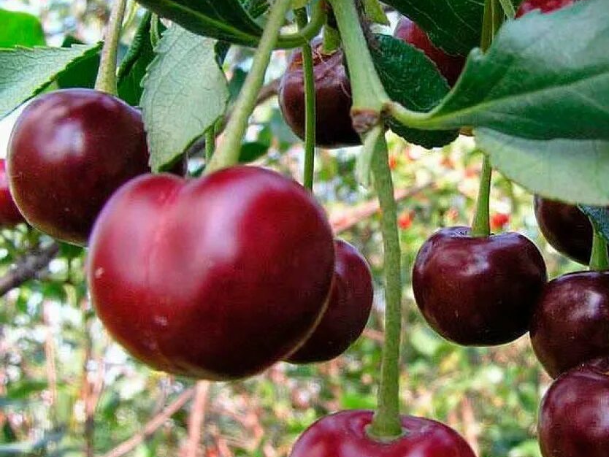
Question: Need to know the nearer one: the cherry @ (x=210, y=271) or the green stem @ (x=394, y=290).
[A] the cherry
[B] the green stem
Answer: [A]

Question: Camera-to-serrated leaf @ (x=180, y=95) range?
[A] 102 mm
[B] 290 mm
[C] 172 mm
Answer: [C]

Question: how wide would u say the cherry @ (x=210, y=271) is
Answer: 21 mm

Question: Along whichever side is longest, how long is the green stem @ (x=394, y=290)?
[A] 79 mm
[B] 9 mm
[C] 38 mm
[D] 18 mm
Answer: [C]

